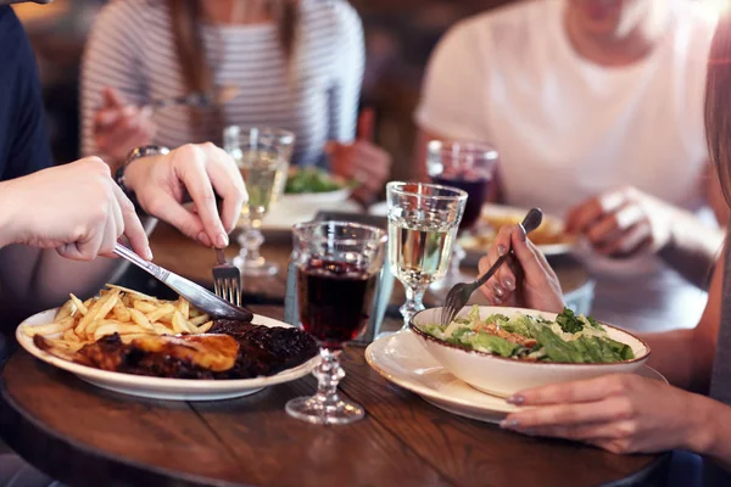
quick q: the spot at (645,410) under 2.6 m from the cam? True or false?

True

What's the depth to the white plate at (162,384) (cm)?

About 125.8 cm

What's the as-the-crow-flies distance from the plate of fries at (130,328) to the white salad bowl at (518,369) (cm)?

About 35.6 cm

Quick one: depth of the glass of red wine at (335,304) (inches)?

About 49.9 in

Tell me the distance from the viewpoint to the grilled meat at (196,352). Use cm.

About 128.4 cm

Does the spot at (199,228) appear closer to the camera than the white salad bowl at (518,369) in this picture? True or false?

False

